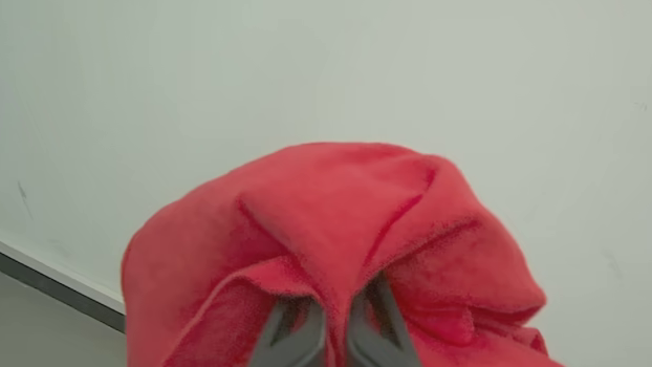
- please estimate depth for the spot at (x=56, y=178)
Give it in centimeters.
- 88 centimetres
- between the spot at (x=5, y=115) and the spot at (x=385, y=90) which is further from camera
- The spot at (x=5, y=115)
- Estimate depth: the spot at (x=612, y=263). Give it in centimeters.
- 59 centimetres
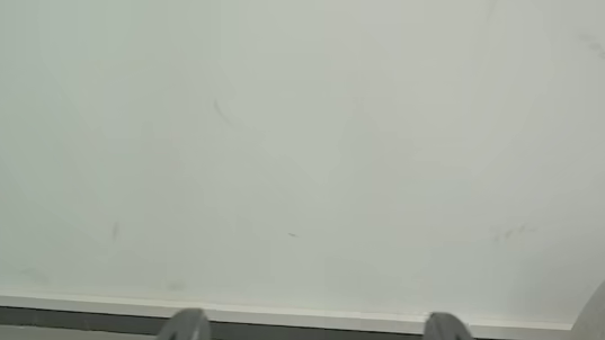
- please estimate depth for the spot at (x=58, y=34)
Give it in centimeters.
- 75 centimetres
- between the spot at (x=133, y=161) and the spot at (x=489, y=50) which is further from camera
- The spot at (x=133, y=161)
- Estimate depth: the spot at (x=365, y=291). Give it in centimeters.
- 78 centimetres
